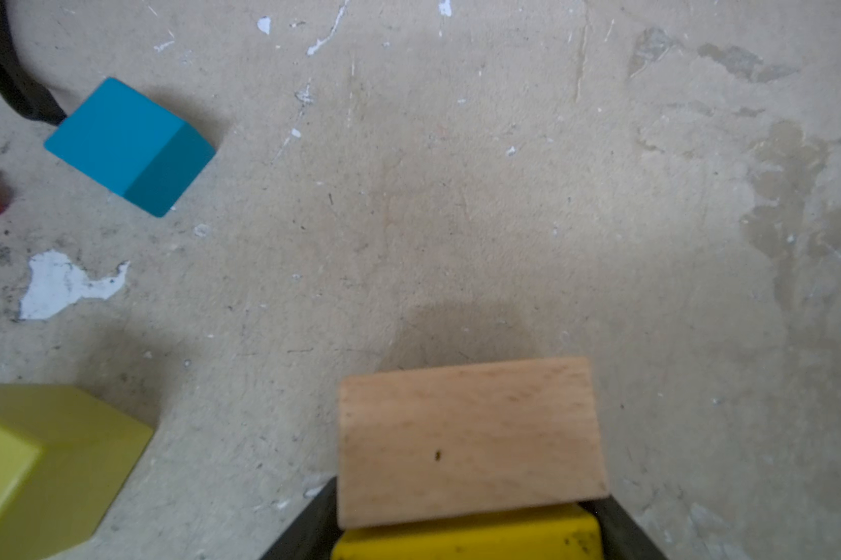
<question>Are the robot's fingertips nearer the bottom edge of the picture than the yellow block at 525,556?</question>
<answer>No.</answer>
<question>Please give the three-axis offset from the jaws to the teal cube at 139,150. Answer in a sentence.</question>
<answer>9.5 centimetres to the left, 7.9 centimetres up and 5.0 centimetres forward to get there.</answer>
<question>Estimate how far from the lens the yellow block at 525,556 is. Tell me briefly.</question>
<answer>Roughly 7.0 centimetres.</answer>
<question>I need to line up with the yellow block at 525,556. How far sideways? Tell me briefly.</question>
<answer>Something like 1.4 centimetres to the right.</answer>
